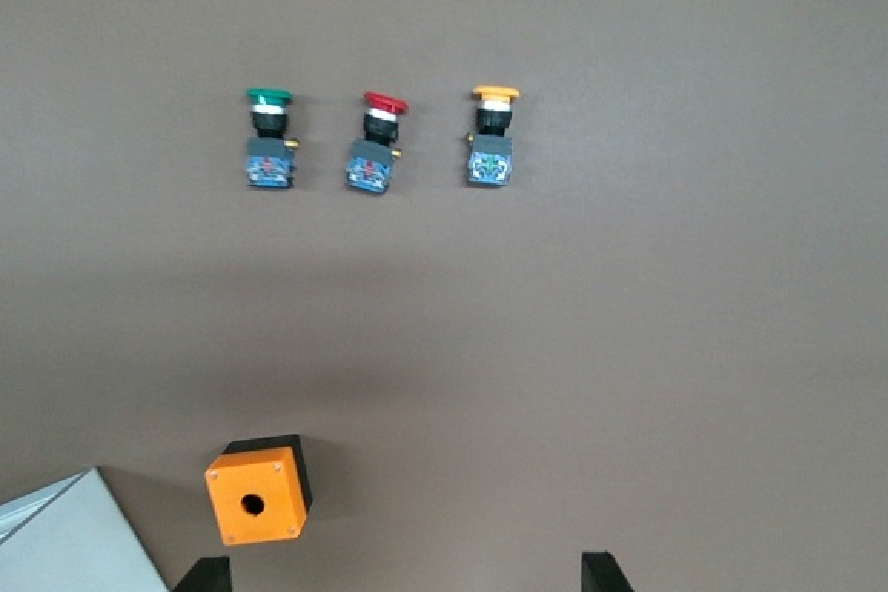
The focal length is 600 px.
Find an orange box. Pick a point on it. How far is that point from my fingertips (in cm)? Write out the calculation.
Where the fingertips would meet: pixel (407, 565), depth ≈ 16.4 cm
Orange box: pixel (255, 480), depth ≈ 53.5 cm
Ahead = object depth - fingertip depth = 53.5 - 16.4 = 37.1 cm
Right of the fingertips ≈ -16.1 cm
Down from the fingertips ≈ 5.9 cm
Total distance = sqrt(ahead^2 + right^2 + down^2) = sqrt(37.1^2 + (-16.1)^2 + 5.9^2) = 40.9 cm
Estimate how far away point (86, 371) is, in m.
0.573
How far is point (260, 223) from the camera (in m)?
0.537
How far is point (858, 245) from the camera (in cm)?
53.8
